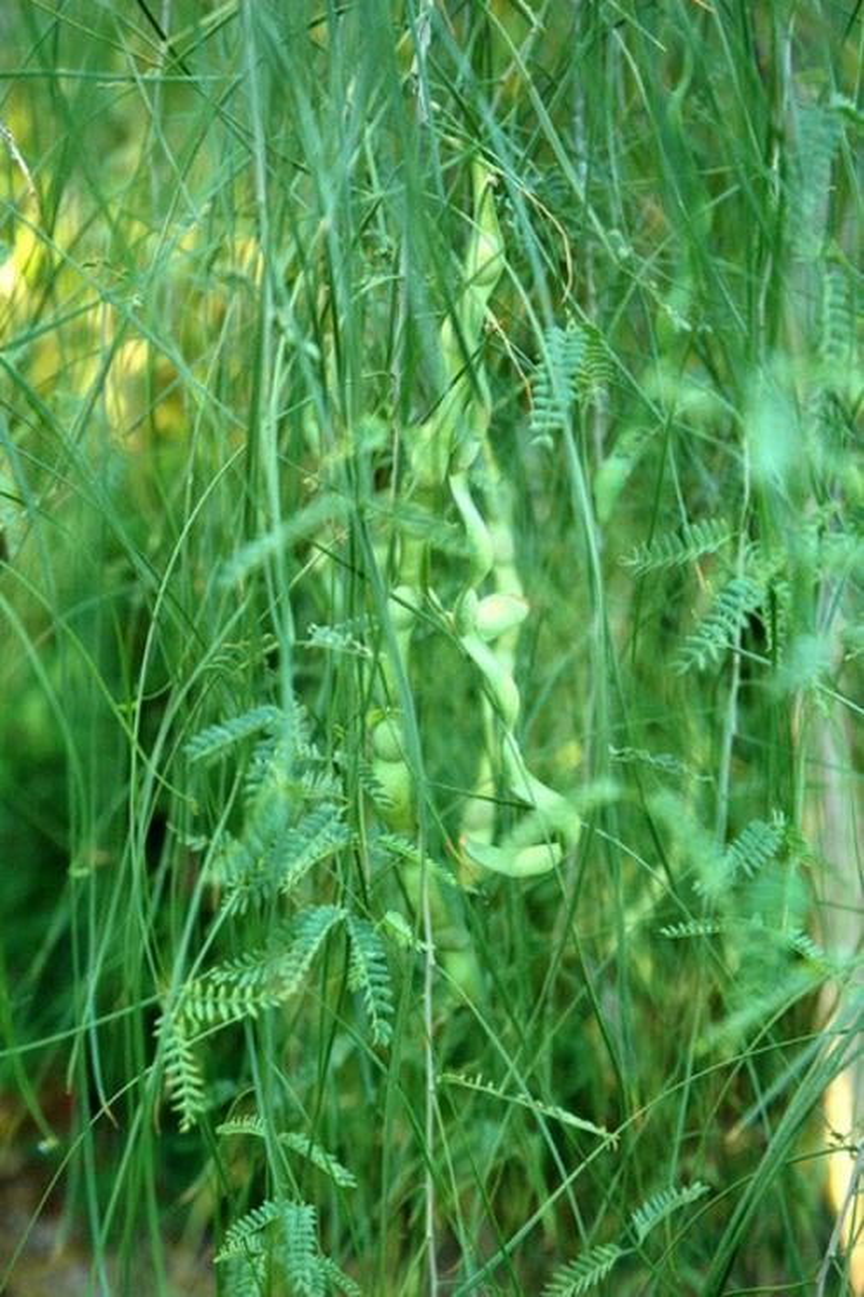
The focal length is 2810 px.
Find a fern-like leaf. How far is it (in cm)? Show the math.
Pixel: (370, 976)
Edge pixels: (355, 916), (384, 1043)
Span in the image = √((384 - 355)² + (1043 - 916)²) = 130 px
Real span ≈ 2.7 cm
Depth = focal length · real span / span in the image = 2810 · 2.7 / 130 = 58.4 cm
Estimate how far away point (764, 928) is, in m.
0.644
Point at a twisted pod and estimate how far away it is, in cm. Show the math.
Pixel: (486, 567)
Edge pixels: (476, 163), (491, 867)
Span in the image = √((491 - 476)² + (867 - 163)²) = 704 px
Real span ≈ 15.5 cm
Depth = focal length · real span / span in the image = 2810 · 15.5 / 704 = 61.9 cm
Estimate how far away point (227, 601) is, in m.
0.637
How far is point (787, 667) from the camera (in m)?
0.612
